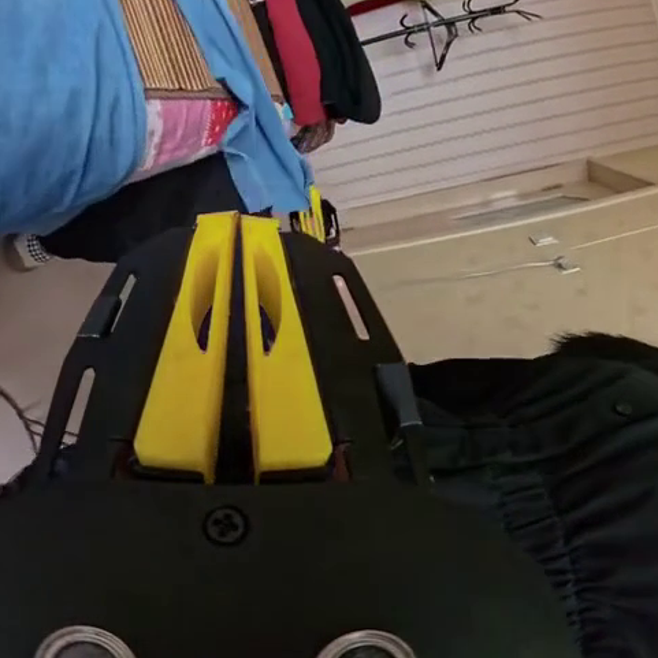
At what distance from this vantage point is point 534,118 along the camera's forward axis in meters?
2.466

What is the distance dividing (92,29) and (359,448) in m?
0.343

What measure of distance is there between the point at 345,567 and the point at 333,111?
3.404 feet

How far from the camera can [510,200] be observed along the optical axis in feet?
8.744

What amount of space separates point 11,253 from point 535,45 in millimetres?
3270

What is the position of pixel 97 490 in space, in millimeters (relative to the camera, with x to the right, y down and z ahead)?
(-34, 27, 52)

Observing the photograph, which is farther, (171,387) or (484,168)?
(484,168)

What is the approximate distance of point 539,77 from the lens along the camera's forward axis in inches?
89.47

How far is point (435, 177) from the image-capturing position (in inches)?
111.13

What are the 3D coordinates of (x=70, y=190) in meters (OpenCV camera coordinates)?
(-0.214, -0.107, 0.259)

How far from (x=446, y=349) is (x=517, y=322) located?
278 millimetres

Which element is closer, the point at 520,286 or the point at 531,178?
the point at 520,286

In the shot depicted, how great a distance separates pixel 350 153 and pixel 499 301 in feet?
6.123

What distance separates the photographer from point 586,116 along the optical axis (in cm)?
241.0

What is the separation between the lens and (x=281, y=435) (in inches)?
2.83

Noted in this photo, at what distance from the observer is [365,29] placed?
84.96 inches

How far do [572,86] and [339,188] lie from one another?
2.030 m

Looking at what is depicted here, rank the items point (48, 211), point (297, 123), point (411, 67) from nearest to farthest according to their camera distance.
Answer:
1. point (48, 211)
2. point (297, 123)
3. point (411, 67)

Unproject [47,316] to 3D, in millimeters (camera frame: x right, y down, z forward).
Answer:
(-755, 5, 883)

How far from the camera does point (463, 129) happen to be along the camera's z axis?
2575 mm

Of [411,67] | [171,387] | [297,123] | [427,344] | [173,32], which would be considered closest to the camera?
[171,387]

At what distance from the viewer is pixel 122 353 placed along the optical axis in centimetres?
7.5

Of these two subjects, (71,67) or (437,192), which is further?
(437,192)
